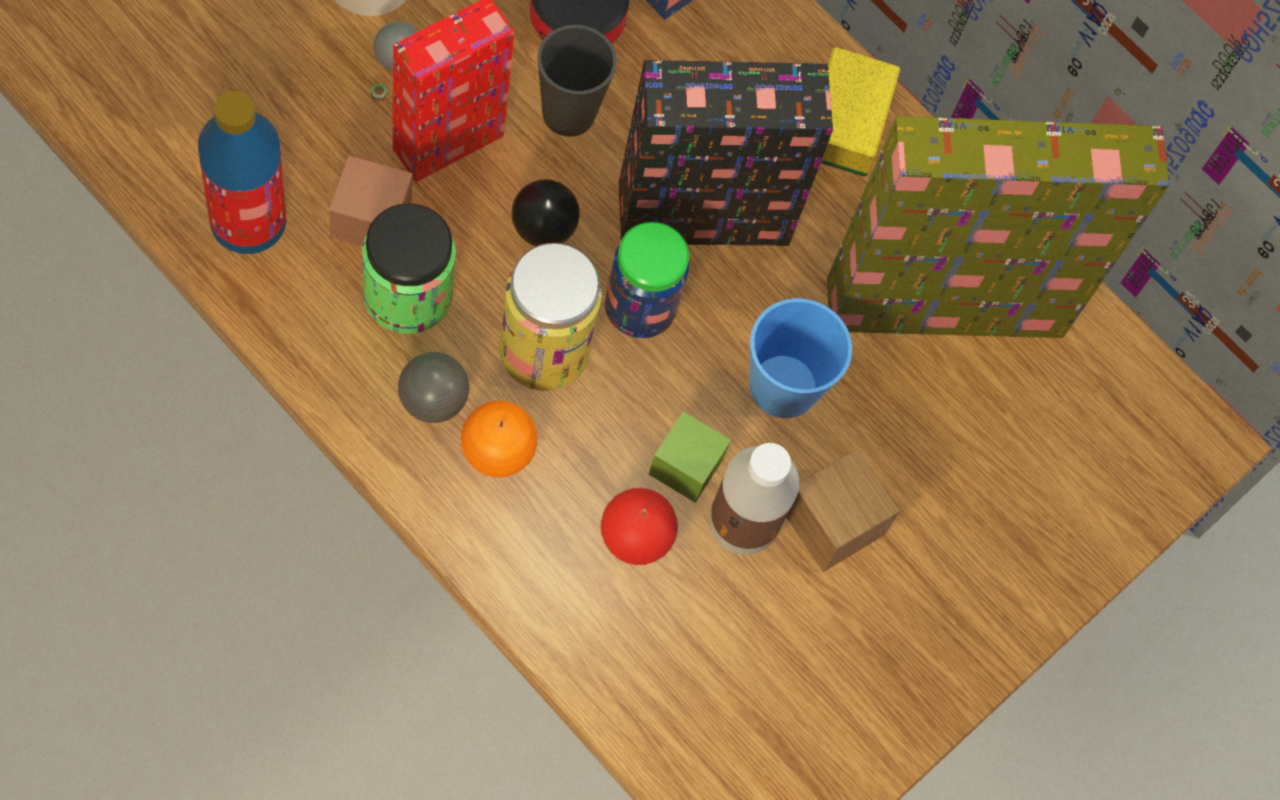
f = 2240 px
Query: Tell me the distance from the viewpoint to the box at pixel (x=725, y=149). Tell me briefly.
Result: 5.7 feet, roughly.
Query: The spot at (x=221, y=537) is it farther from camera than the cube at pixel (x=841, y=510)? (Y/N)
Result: Y.
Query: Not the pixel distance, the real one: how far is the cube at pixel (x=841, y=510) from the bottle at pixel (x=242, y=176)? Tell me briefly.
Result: Somewhere around 1.7 feet.
